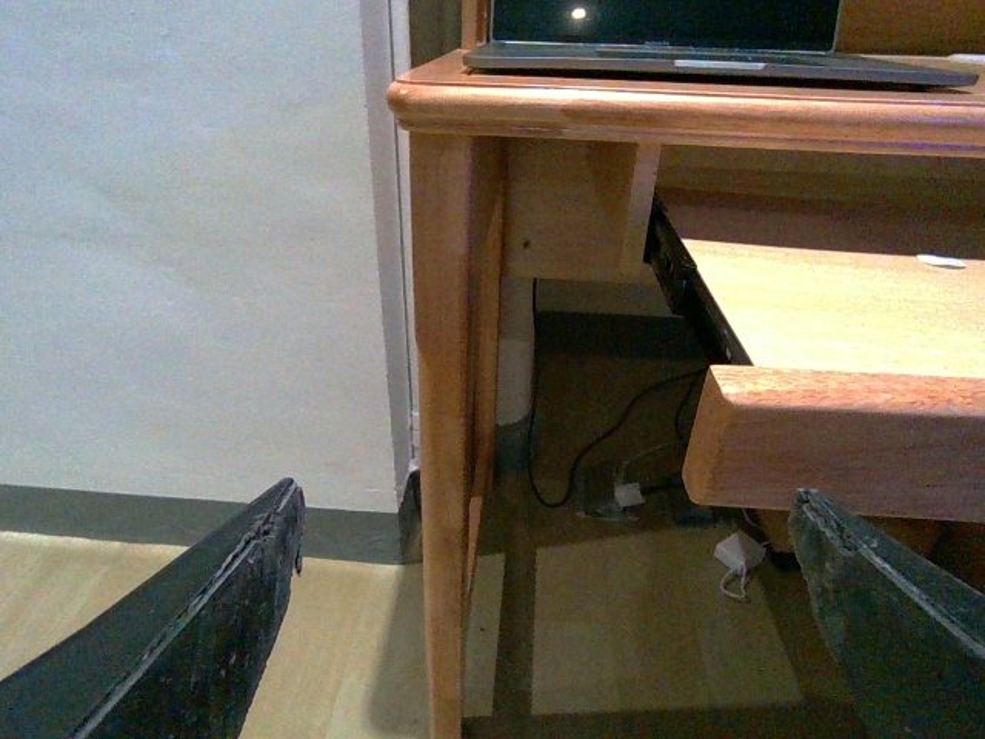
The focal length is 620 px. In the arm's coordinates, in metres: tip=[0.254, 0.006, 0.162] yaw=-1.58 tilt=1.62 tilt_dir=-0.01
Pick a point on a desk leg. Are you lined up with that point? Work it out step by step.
Desk leg: pixel (444, 433)
Where the gripper would land if lowered straight down: (528, 692)
Gap right in the picture ≈ -0.039 m
Gap up in the picture ≈ 0.316 m
Picture right, in the arm's axes = (cos(yaw), sin(yaw)) = (cos(-1.58), sin(-1.58)) = (-0.009, -1.000)
Picture up, in the arm's axes = (-sin(yaw), cos(yaw)) = (1.000, -0.009)
Move = gap right · picture right + gap up · picture up = -0.039 · (-0.009, -1.000) + 0.316 · (1.000, -0.009) = (0.316, 0.036) m
Target = tip + move = (0.254, 0.006) + (0.316, 0.036) = (0.570, 0.042) m
Distance to move = √(0.316² + 0.036²) = 0.318 m
Lined up (within 0.02 m)? 0.318 ≥ 0.02, so no
